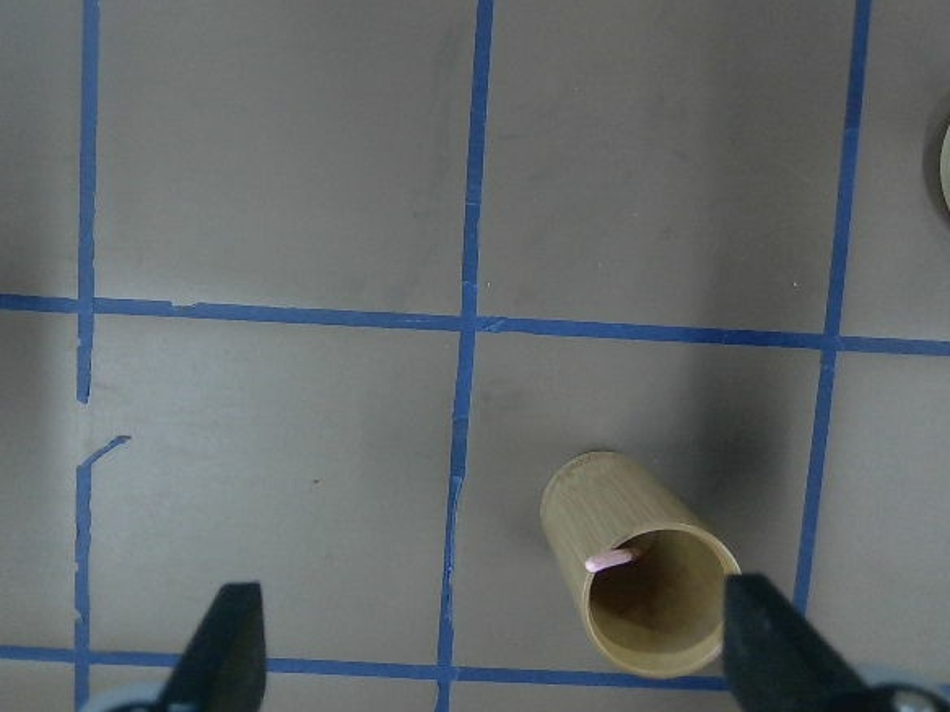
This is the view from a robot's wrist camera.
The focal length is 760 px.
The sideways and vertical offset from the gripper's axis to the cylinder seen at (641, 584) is 4.6 inches to the right and 5.4 inches down.
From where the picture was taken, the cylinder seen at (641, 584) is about 18.4 inches away.
